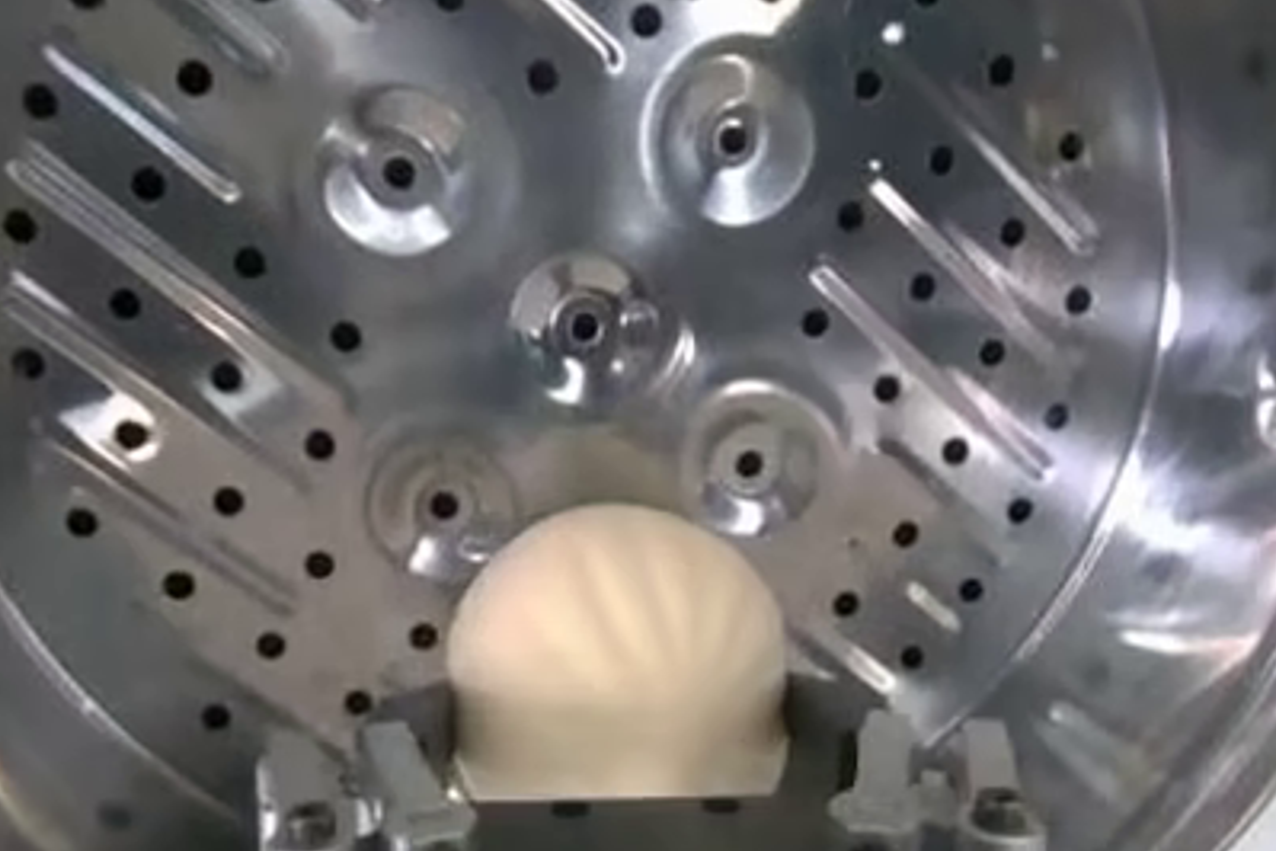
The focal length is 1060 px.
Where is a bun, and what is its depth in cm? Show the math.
Position in the image: (615, 651)
Edges: (446, 652), (788, 652)
Span in pixels = 788 - 446 = 342 px
Actual span ≈ 7.6 cm
Depth = focal length * actual span / span in pixels = 1060 * 7.6 / 342 = 23.6 cm
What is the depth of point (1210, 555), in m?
0.22
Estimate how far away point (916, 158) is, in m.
0.24
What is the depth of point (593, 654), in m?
0.23
